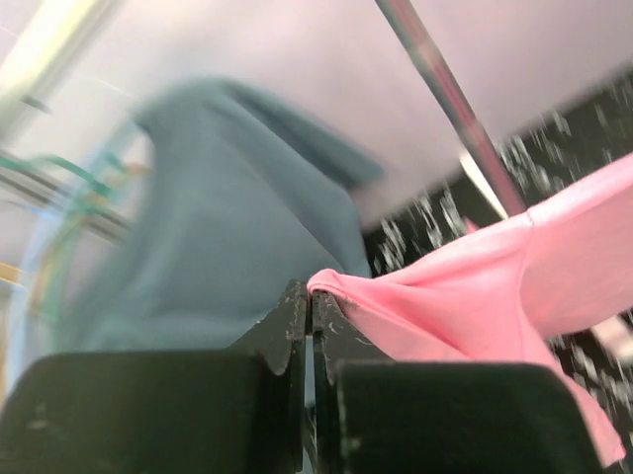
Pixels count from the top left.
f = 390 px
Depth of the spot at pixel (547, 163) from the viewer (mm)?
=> About 587 mm
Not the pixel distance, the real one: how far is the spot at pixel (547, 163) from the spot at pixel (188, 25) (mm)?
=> About 537 mm
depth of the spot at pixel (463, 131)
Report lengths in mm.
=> About 368 mm
